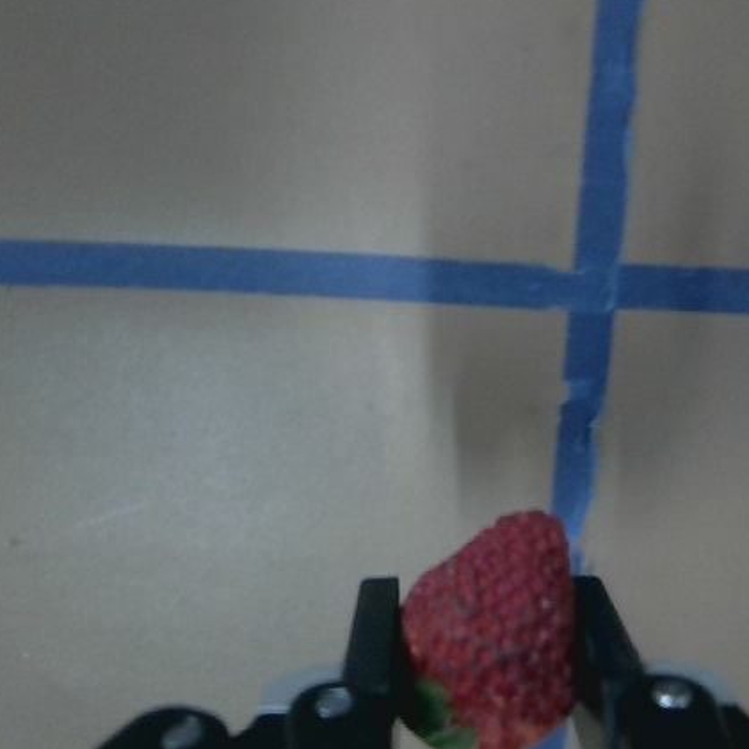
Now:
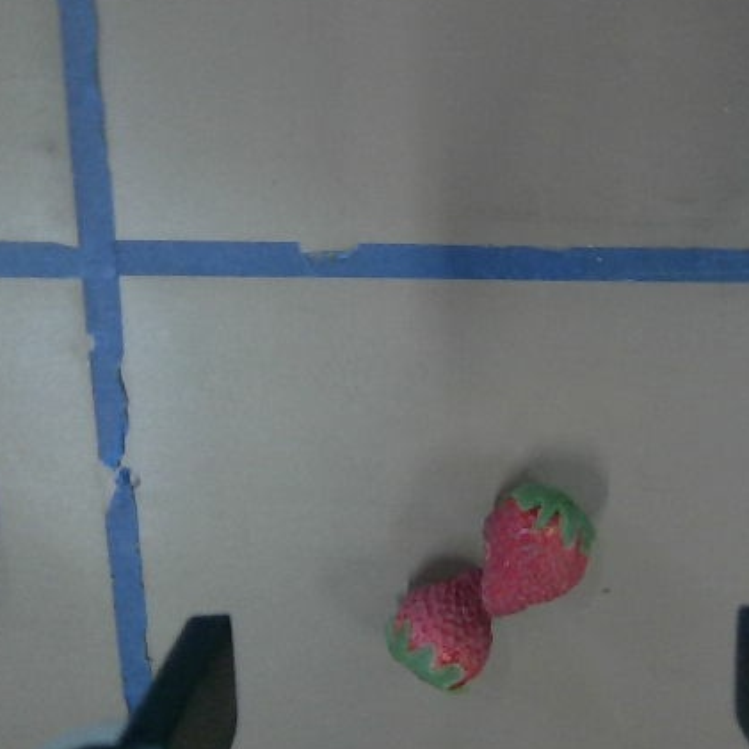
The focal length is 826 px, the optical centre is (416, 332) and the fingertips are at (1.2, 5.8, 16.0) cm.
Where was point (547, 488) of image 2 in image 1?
out of view
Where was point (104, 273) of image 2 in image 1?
[597, 304]
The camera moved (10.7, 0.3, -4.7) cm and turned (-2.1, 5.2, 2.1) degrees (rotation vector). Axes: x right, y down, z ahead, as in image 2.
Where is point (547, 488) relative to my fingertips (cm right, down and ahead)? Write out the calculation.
In image 1: out of view, so can't triangulate
Depth by eye ≈ 23.9 cm
Right of the camera = (x - centre x) × depth / focal length = (547 - 416) × 23.9 / 826 = 3.8 cm
Down from the camera = (y - centre y) × depth / focal length = (488 - 332) × 23.9 / 826 = 4.5 cm
From the fingertips = (right, down, depth) - fingertips = (3.8, 4.5, 23.9) - (1.2, 5.8, 16.0) = (2.6, -1.3, 7.9) cm
Between the fingers? no
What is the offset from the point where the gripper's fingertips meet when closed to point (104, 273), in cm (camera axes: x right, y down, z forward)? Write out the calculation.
In image 1: (597, 304)
Lens distortion: small
With the camera's turn undone = (597, 304) rotated by (2.1, -5.2, -2.1) degrees = (518, 269)
Parallax in x = 518 - 104 = 414 px
Pixels from centre = 518 - 416 = 102 px
Depth = (focal length × move right - pixels from centre × move ahead) / parallax = (826 × 10.7 - 102 × (-4.7)) / 414 = (8838.2 - (-479.4)) / 414 = 9317.6 / 414 = 22.5 cm
Right of the camera = (x - centre x) × depth / focal length = (104 - 416) × 22.5 / 826 = -8.5 cm
Down from the camera = (y - centre y) × depth / focal length = (273 - 332) × 22.5 / 826 = -1.6 cm
From the fingertips = (right, down, depth) - fingertips = (-8.5, -1.6, 22.5) - (1.2, 5.8, 16.0) = (-9.7, -7.4, 6.5) cm
Between the fingers? no
